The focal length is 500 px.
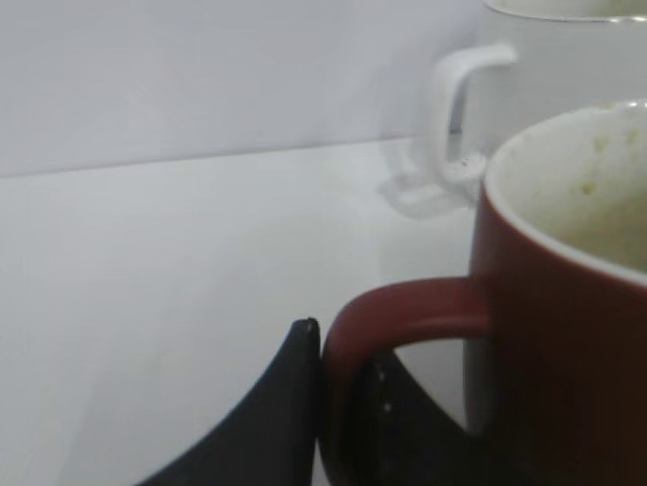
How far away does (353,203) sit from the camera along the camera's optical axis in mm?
237

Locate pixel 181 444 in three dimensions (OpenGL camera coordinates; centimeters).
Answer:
(-4.0, -6.2, -14.2)

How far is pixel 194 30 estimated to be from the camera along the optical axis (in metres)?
0.26

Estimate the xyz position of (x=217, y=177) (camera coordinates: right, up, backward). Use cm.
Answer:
(-5.7, 2.6, -27.0)

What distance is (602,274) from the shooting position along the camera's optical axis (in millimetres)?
65

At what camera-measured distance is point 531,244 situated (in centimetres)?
7.4

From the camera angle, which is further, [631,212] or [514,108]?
[514,108]

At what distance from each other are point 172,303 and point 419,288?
0.414ft

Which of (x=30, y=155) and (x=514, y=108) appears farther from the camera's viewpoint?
(x=30, y=155)

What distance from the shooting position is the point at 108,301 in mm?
195

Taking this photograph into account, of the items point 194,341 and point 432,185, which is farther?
point 432,185

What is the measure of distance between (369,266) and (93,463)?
112mm

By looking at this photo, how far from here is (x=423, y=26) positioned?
26.0cm

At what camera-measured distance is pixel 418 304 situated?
0.09m

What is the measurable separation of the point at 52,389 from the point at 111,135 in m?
0.16

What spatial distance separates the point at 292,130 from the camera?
0.29m

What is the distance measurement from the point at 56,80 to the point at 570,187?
259 millimetres

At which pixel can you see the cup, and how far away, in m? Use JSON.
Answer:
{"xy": [566, 304], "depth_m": 0.070}
